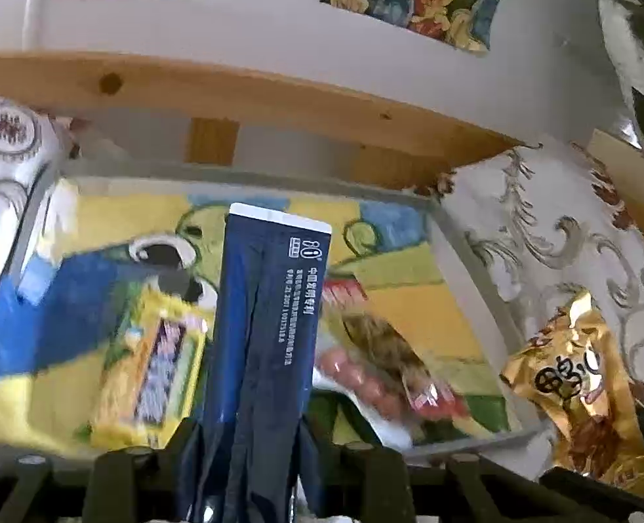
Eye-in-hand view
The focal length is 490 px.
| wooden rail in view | Yes |
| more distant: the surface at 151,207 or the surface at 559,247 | The surface at 559,247 |
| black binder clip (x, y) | No black binder clip in view |
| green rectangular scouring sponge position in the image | Not visible |
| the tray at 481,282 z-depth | 40 centimetres |
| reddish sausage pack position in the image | 376,374 |
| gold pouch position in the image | 580,381 |
